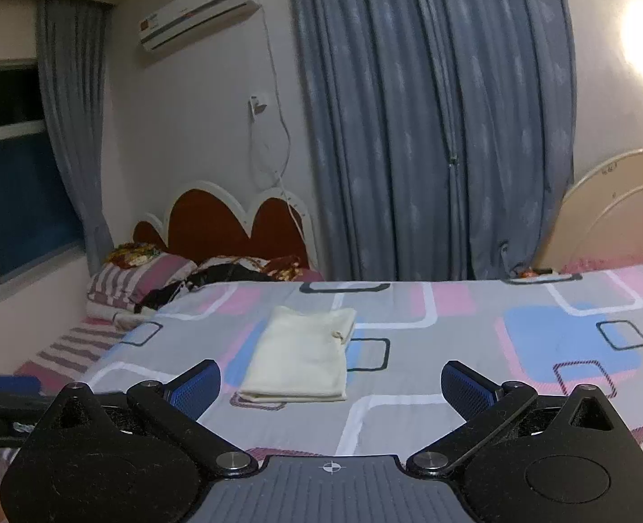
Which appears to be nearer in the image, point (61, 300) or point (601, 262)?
point (601, 262)

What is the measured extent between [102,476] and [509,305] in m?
0.78

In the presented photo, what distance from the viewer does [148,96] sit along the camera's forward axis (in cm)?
187.6

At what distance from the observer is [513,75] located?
1.21m

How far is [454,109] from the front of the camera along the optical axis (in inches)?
54.47

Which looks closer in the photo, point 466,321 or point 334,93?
point 466,321

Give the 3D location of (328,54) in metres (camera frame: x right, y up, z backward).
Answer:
(0.027, 1.013, -1.417)

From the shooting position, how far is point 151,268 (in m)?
1.67

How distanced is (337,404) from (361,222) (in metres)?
1.24

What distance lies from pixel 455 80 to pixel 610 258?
126.1 cm

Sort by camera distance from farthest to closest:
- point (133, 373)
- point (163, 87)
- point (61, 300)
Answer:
point (163, 87) > point (61, 300) > point (133, 373)

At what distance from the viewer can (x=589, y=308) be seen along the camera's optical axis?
572mm

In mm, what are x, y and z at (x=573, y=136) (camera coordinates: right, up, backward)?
(1182, 615, -1172)

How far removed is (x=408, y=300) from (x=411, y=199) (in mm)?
925

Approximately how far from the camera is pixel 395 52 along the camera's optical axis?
4.437 feet

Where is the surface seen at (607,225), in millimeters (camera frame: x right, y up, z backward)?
(1521, 221, -1299)

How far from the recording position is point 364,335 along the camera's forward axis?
0.67 metres

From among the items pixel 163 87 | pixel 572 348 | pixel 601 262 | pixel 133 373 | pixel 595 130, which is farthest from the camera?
pixel 163 87

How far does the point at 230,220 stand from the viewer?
6.230 ft

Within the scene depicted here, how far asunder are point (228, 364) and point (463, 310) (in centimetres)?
51.3

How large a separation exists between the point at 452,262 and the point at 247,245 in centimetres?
113.7

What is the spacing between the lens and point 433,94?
1.40 m

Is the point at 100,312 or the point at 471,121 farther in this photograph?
the point at 100,312
